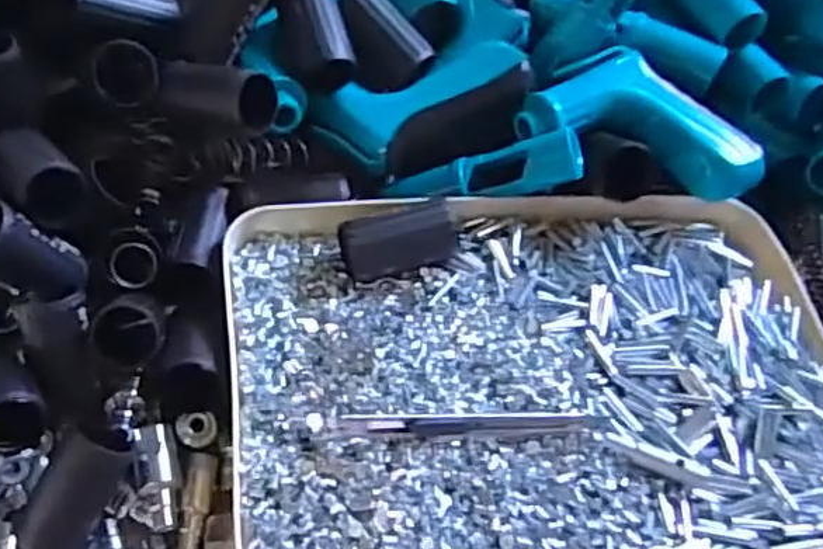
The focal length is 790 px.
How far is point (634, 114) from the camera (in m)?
0.446
